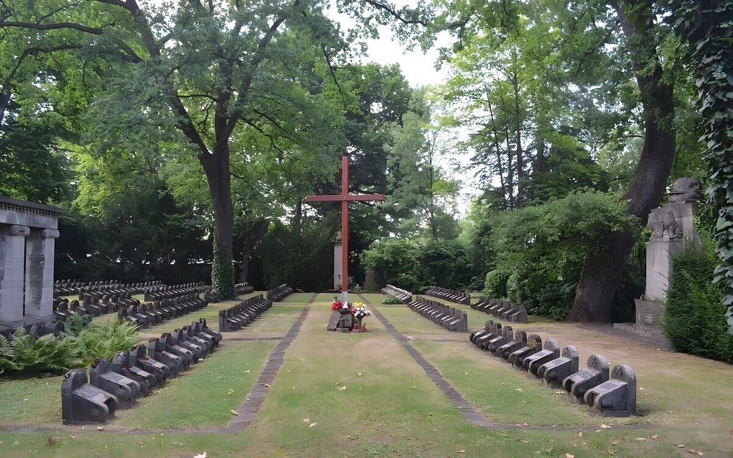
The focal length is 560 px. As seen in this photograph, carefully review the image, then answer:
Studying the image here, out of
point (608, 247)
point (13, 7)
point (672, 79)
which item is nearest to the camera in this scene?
point (672, 79)

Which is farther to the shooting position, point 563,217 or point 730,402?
point 563,217

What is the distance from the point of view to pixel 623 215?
15391mm

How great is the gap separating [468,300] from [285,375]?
16.5m

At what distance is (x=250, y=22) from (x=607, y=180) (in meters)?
18.9

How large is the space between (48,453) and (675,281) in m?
11.6

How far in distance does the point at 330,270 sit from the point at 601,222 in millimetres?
23311

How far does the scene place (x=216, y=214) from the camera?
86.4 feet

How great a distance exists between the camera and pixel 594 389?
22.5 feet

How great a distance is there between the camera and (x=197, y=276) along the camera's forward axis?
38.3 m

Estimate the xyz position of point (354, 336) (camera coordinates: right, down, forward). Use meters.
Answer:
(-0.28, 2.54, 13.29)

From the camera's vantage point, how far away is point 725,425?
6.19 metres

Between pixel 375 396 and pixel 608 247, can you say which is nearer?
pixel 375 396

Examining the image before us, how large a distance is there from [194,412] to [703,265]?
10.2m

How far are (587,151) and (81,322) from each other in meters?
27.3

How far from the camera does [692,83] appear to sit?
11.9 metres

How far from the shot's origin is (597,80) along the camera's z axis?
765 inches

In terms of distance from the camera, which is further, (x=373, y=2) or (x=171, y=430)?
(x=373, y=2)

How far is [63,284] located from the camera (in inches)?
1074

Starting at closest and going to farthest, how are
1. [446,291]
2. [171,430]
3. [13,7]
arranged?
[171,430] < [13,7] < [446,291]

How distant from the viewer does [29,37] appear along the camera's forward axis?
879 inches

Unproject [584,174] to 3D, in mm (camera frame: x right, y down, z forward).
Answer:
(10858, -2695, 28125)

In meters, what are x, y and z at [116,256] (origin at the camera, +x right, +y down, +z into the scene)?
(-16.03, 1.74, 36.16)
